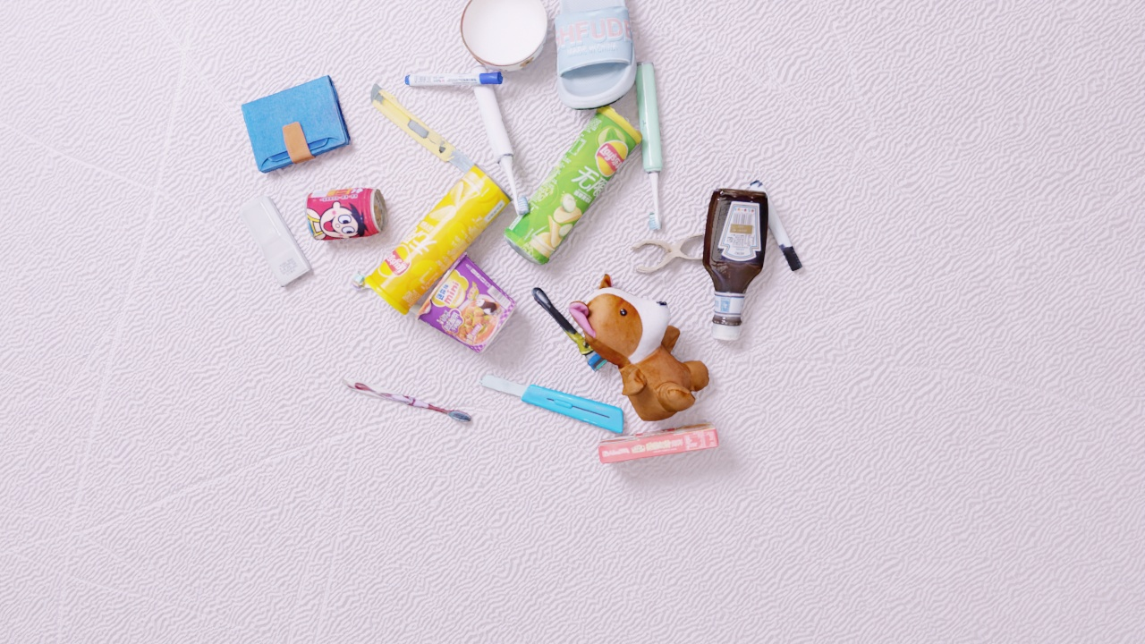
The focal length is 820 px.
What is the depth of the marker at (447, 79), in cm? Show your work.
Opposite edges: (404, 80), (503, 78)
Real size across the line of sight ≈ 13.2 cm
Size in pixels = sqrt((503 - 404)^2 + (80 - 78)^2) = 99 px
Distance from the camera = focal length * real size / size in pixels = 820 * 13.2 / 99 = 109.3 cm
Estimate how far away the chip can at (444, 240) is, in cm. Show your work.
Opposite edges: (494, 183), (382, 298)
Real size across the line of sight ≈ 21.2 cm
Size in pixels = sqrt((494 - 382)^2 + (298 - 183)^2) = 161 px
Distance from the camera = focal length * real size / size in pixels = 820 * 21.2 / 161 = 108.0 cm
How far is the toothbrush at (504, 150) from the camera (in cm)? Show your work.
Opposite edges: (482, 84), (522, 215)
Real size across the line of sight ≈ 18.0 cm
Size in pixels = sqrt((522 - 482)^2 + (215 - 84)^2) = 137 px
Distance from the camera = focal length * real size / size in pixels = 820 * 18.0 / 137 = 107.7 cm
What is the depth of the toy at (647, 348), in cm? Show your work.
Opposite edges: (602, 277), (691, 407)
Real size across the line of sight ≈ 20.1 cm
Size in pixels = sqrt((691 - 602)^2 + (407 - 277)^2) = 158 px
Distance from the camera = focal length * real size / size in pixels = 820 * 20.1 / 158 = 104.3 cm
